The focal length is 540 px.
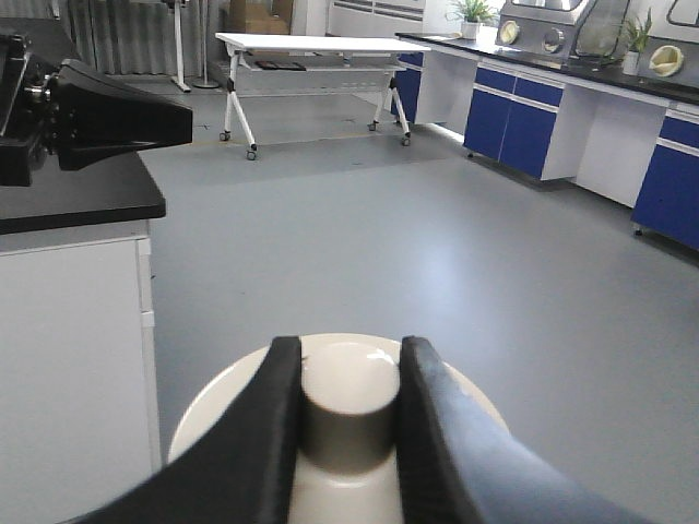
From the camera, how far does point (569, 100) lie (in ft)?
10.633

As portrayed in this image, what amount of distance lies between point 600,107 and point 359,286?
214.1cm

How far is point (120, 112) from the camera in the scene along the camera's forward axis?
0.304m

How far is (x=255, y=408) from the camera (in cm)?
8.9

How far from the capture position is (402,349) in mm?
116

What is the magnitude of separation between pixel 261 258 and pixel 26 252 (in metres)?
1.509

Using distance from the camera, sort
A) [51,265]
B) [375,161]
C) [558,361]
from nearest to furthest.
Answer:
[51,265] → [558,361] → [375,161]

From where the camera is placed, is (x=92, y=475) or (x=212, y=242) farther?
(x=212, y=242)

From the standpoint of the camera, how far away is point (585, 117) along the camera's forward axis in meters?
3.364

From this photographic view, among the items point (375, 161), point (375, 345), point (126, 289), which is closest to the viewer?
point (375, 345)

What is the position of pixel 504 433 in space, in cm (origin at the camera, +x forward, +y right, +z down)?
(8.6, 2.4, 3.1)

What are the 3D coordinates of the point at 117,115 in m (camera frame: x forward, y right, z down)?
(0.304, -0.134, -0.072)

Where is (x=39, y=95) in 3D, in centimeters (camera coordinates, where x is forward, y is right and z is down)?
(27.6, -16.1, -7.6)

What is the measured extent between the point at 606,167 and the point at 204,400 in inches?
144.33

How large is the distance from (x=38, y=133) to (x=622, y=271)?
2713mm

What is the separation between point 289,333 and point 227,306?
0.285m

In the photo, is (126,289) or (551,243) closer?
(126,289)

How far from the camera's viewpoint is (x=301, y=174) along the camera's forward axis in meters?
3.389

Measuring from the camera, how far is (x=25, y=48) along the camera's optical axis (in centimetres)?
29.2

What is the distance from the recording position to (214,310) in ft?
6.444

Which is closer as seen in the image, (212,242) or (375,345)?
(375,345)

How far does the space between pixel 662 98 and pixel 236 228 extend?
2202 millimetres

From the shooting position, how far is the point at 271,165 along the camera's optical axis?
3.476 m
